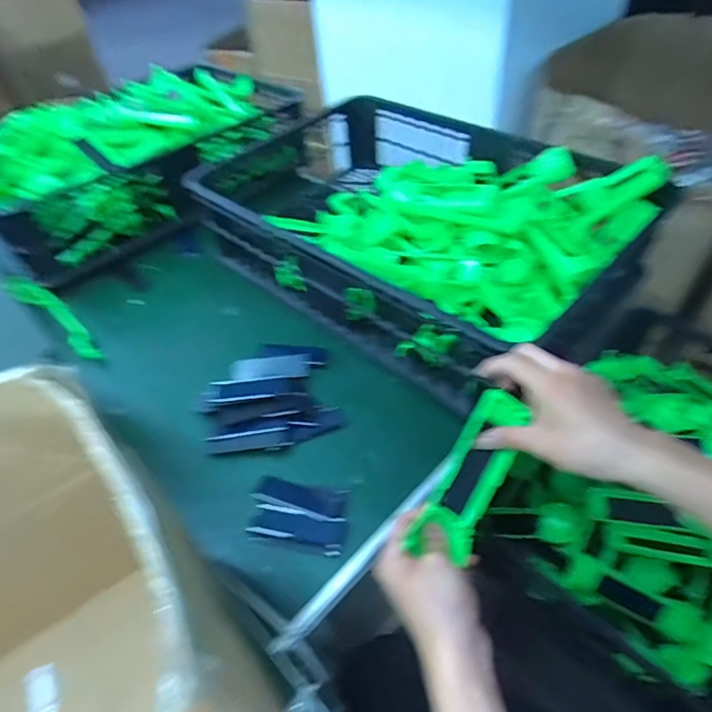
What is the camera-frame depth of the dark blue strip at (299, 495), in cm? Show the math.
Opposite edges: (253, 490), (346, 507)
Physical size across the view ≈ 9.9 cm
Apparent size = sqrt((346 - 253)^2 + (507 - 490)^2) = 95 px
Focal length ≈ 480 px
Depth = focal length * physical size / apparent size = 480 * 9.9 / 95 = 50.0 cm
